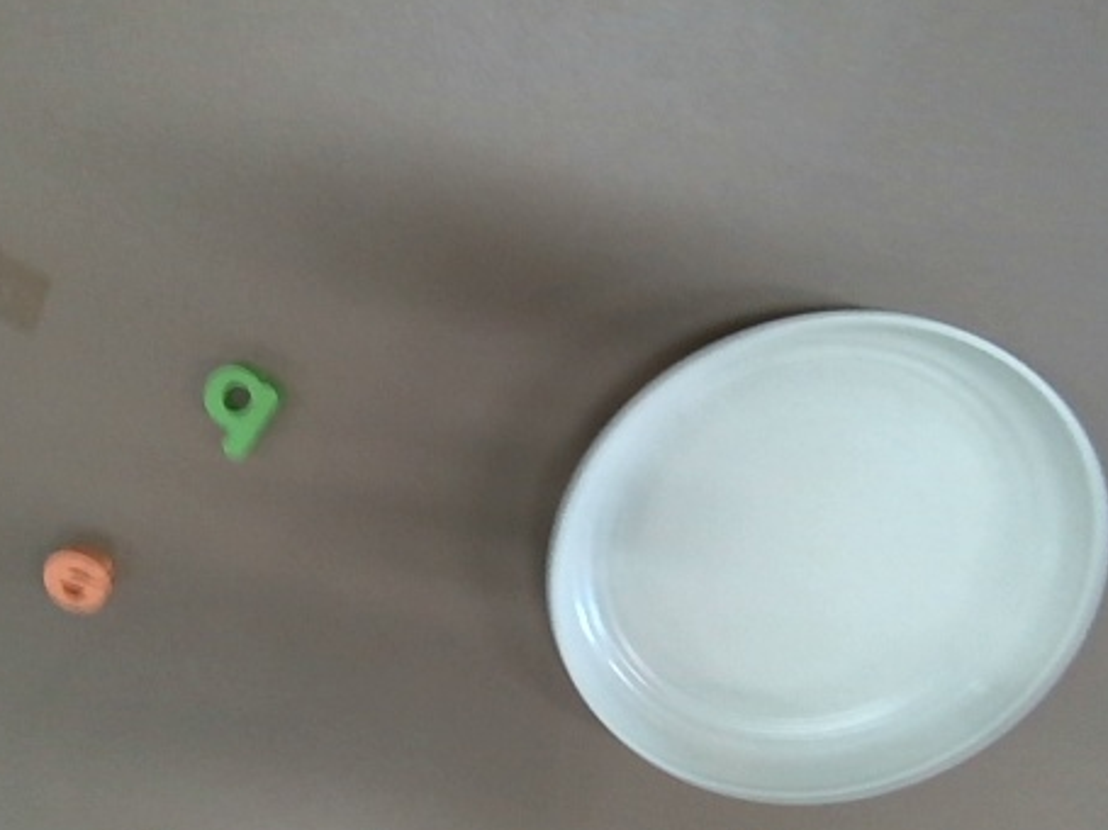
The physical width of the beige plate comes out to 197 millimeters.
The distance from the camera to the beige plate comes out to 359 millimeters.
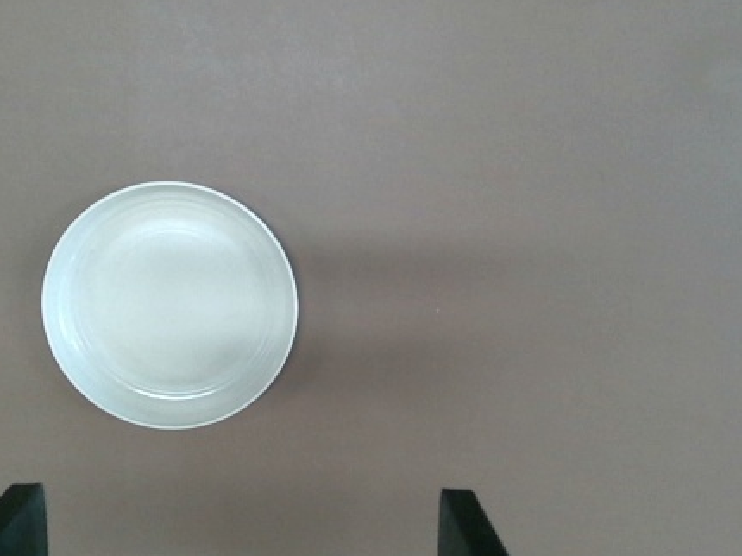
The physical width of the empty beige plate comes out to 198 millimeters.
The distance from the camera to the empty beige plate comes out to 541 millimeters.
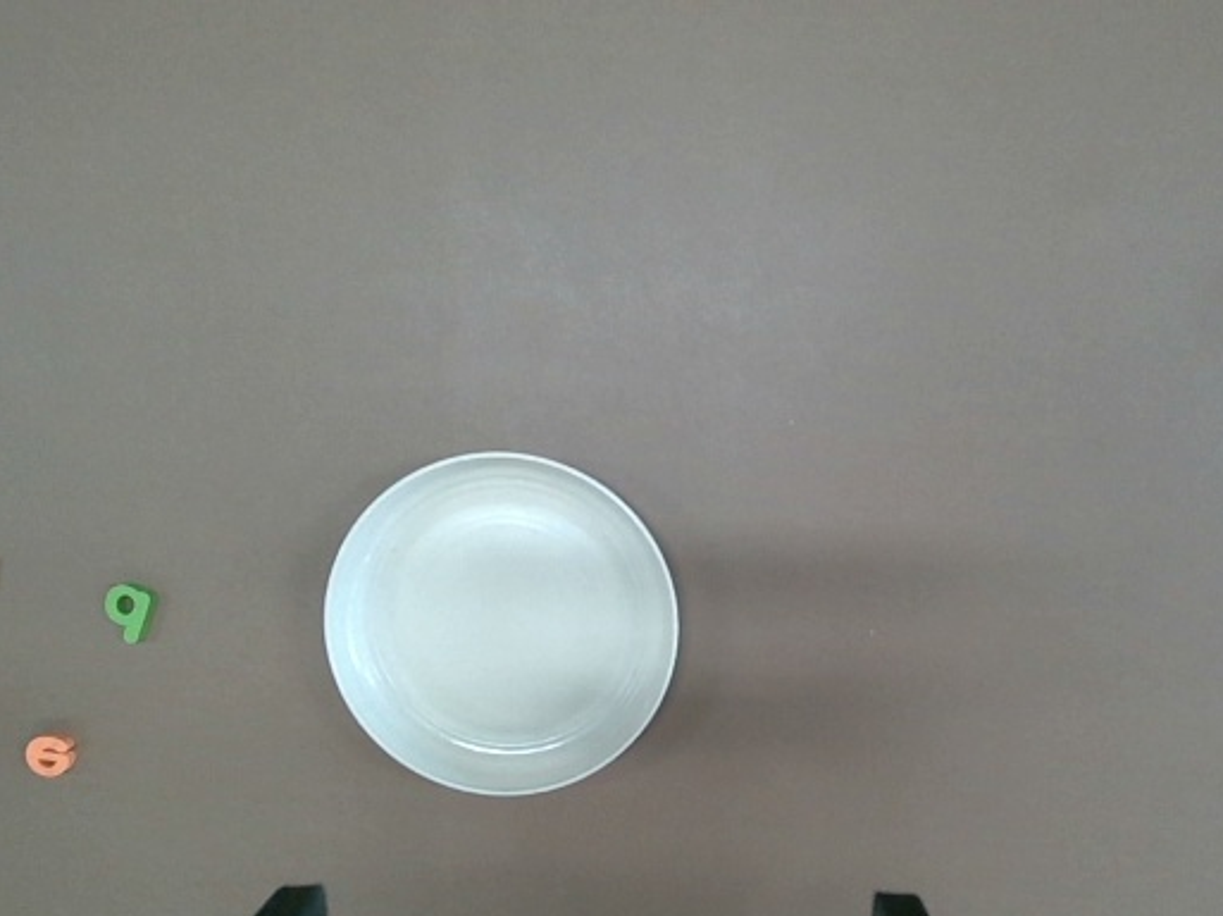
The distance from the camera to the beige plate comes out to 540 millimeters.
